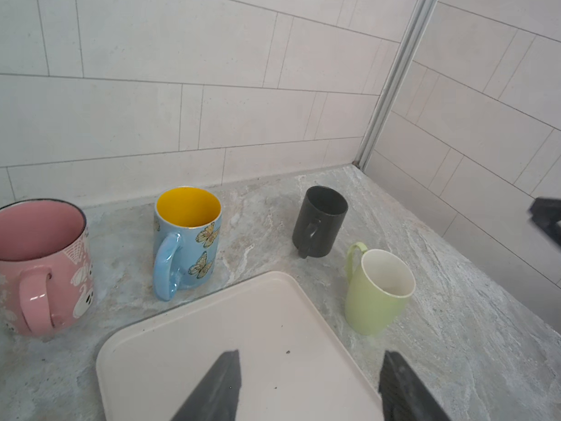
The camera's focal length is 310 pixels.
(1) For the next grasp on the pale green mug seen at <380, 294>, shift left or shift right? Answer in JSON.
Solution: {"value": "right"}
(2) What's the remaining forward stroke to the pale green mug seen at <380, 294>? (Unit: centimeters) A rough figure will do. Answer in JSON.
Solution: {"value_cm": 24}
